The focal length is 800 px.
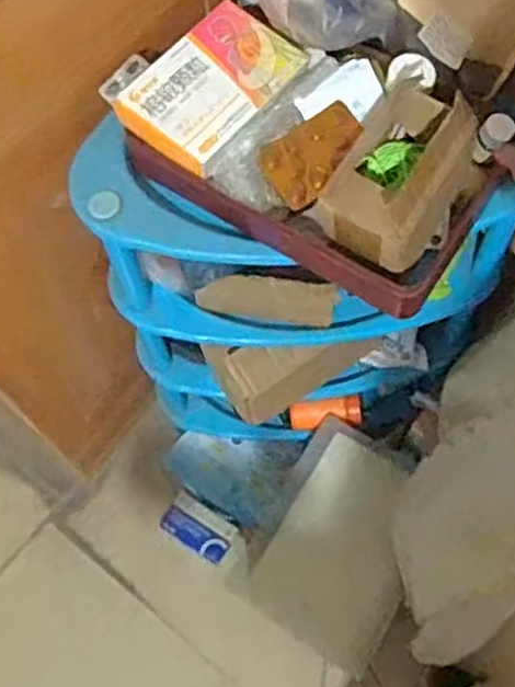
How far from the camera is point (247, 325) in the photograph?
923 millimetres

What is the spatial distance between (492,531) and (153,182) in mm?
581

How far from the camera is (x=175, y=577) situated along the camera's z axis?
128.9 cm

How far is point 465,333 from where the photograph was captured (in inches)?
41.32

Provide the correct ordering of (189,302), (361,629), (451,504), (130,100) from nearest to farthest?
(130,100), (189,302), (451,504), (361,629)

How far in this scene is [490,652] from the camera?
123.1 cm

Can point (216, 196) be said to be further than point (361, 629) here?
No

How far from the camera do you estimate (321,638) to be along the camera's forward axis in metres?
1.179

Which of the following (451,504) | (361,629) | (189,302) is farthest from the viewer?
(361,629)

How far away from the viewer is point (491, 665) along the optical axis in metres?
1.233

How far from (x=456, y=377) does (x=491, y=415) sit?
0.137m

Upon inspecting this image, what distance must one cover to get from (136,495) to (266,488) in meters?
0.204

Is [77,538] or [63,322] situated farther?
[77,538]

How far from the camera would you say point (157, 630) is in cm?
127.4

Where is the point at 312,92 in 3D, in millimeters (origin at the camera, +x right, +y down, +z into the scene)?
(51, -231, 713)

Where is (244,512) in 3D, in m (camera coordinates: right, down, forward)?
(-0.017, 0.259, 1.327)

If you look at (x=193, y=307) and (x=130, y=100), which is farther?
(x=193, y=307)

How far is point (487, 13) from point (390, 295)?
10.48 inches

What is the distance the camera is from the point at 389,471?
121.3 centimetres

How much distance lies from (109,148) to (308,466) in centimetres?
63.6

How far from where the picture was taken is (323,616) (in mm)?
1185

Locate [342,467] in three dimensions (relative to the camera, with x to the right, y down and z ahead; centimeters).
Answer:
(12.7, 17.7, 121.4)

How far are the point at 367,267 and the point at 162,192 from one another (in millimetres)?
213
